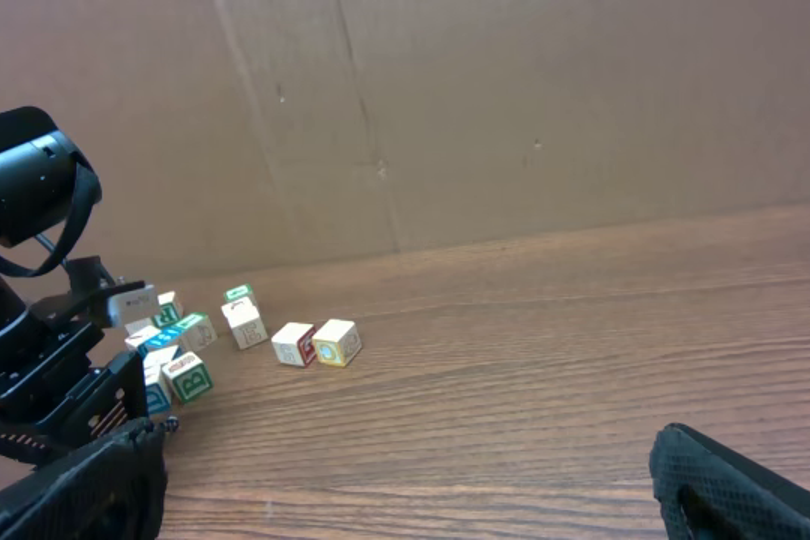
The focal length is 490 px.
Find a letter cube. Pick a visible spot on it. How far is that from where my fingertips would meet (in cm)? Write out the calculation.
Where the fingertips would meet: pixel (419, 446), depth ≈ 9.5 cm
Letter cube: pixel (336, 339), depth ≈ 43.2 cm
Forward = object depth − fingertip depth = 43.2 − 9.5 = 33.7 cm
Right of the fingertips ≈ -7.4 cm
Down from the fingertips ≈ 2.9 cm
Total distance = √(forward² + right² + down²) = √(33.7² + (-7.4)² + 2.9²) = 34.6 cm
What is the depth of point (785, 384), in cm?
31.9
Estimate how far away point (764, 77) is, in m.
0.50
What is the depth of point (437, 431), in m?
0.35
